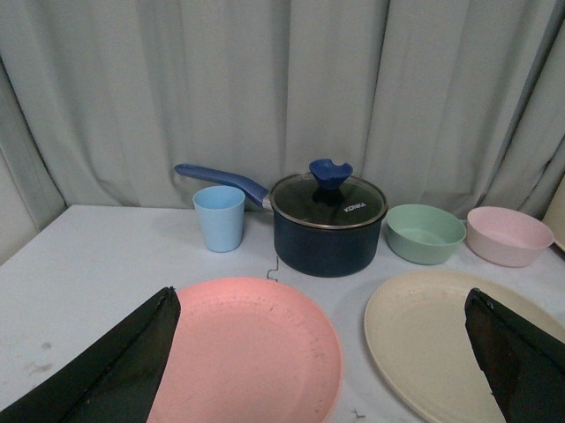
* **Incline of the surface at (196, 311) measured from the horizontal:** 33°
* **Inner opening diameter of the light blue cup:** 0.068 m
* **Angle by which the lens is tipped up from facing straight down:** 59°
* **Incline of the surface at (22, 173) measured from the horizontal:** 89°
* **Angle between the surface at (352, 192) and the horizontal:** 2°
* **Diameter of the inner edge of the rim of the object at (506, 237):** 0.119 m
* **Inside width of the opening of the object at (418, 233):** 0.115 m
